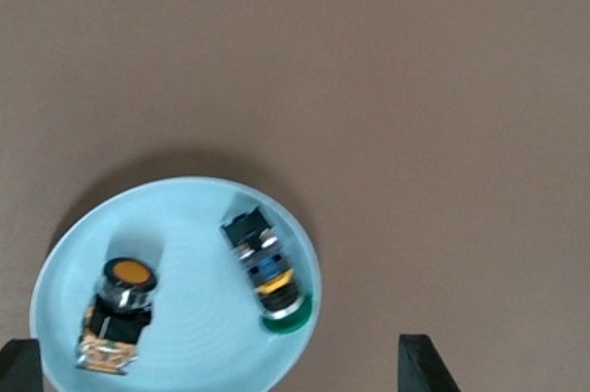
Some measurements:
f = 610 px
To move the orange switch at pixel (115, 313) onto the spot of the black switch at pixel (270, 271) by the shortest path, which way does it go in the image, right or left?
right
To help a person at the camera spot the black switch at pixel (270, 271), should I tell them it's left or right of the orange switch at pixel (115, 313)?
right
